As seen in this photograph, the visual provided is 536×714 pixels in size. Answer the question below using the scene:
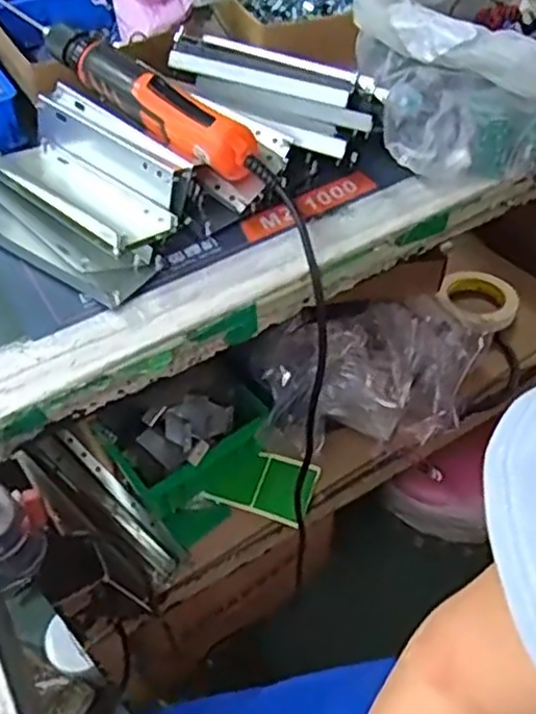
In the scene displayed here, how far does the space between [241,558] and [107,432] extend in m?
0.214

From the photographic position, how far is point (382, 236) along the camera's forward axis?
1.887 ft

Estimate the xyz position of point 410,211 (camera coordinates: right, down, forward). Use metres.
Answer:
(0.120, -0.123, 0.595)

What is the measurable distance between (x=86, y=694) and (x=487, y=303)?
0.784m

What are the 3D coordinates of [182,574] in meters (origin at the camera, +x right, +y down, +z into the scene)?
(-0.096, 0.244, 0.809)

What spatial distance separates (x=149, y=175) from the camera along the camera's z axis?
557 millimetres

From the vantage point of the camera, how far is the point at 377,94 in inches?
25.58

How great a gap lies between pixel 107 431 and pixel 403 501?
49.4 cm

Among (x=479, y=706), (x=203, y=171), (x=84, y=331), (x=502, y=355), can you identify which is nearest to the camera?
(x=479, y=706)

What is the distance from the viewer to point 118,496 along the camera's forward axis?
0.862 m

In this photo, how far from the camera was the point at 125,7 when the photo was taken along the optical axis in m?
0.682

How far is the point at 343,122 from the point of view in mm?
612

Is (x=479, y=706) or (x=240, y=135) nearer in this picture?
(x=479, y=706)

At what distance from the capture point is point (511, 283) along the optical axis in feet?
3.364

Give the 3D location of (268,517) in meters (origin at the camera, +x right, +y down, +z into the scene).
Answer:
(0.000, 0.186, 0.832)

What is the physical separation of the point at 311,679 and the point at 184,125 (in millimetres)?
437

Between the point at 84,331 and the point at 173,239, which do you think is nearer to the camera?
the point at 84,331

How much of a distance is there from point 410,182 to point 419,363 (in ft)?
1.183

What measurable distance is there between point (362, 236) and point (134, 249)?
18.3 centimetres

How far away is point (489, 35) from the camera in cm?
56.6

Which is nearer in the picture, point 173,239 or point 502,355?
point 173,239

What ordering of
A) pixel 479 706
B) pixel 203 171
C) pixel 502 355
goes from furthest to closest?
pixel 502 355 → pixel 203 171 → pixel 479 706

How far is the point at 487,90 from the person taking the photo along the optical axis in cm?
59.0
